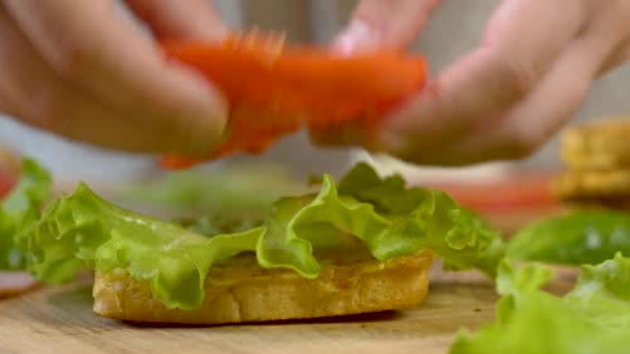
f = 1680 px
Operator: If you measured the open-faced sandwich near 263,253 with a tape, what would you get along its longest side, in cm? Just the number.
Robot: 14.0
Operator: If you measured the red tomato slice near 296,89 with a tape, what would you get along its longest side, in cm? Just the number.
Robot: 7.2
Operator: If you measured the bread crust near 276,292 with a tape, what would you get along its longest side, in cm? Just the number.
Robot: 9.8
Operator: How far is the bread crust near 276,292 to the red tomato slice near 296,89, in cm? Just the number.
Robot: 6.2
